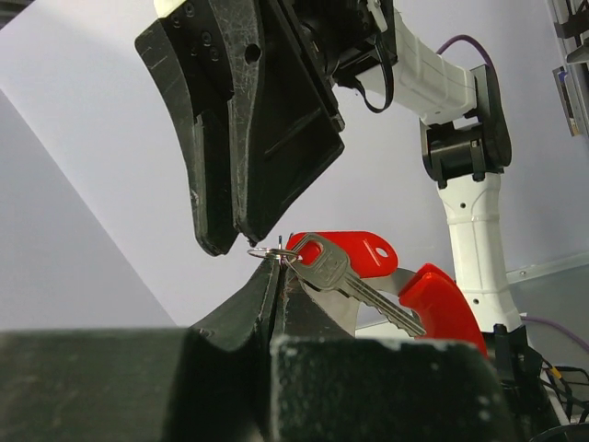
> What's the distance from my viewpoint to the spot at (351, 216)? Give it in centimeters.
About 76.6 centimeters.
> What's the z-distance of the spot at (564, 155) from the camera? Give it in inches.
About 24.5 inches.
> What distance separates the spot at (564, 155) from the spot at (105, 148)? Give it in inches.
About 36.9 inches.
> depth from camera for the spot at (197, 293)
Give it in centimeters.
About 96.7 centimeters.
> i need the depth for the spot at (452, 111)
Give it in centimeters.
About 41.1 centimeters.
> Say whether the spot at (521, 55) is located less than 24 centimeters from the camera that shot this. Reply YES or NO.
NO.
